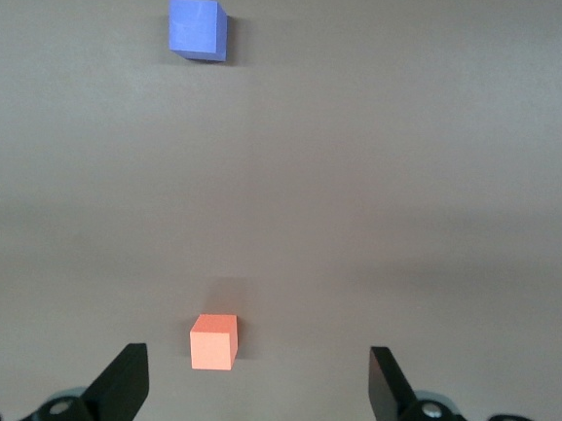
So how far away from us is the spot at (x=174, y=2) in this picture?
45.6 centimetres.
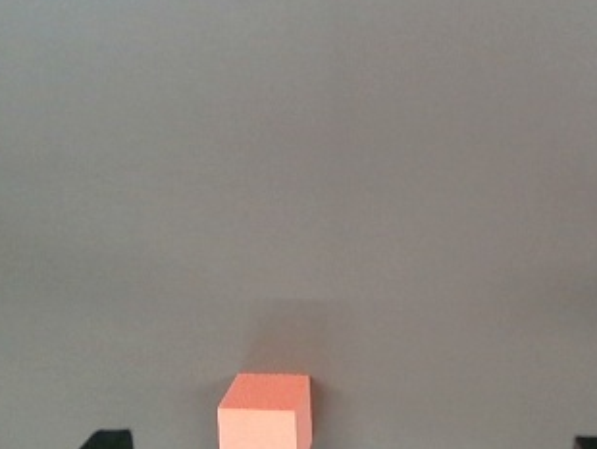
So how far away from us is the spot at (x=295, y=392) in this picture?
60.9 centimetres.
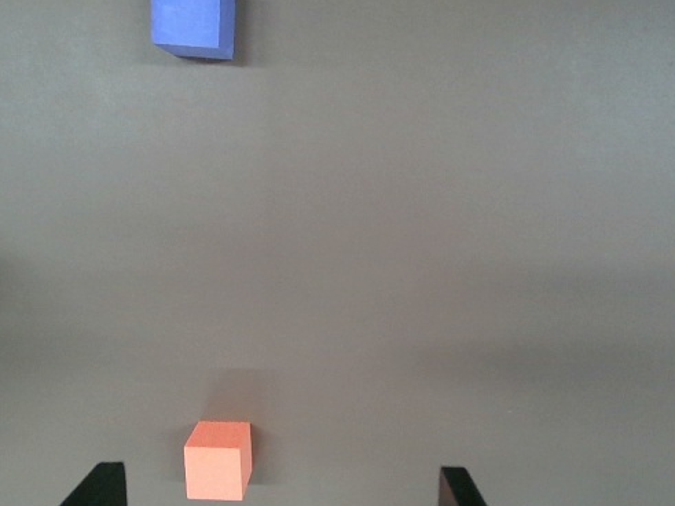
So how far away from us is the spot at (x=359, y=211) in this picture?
55.2 centimetres.
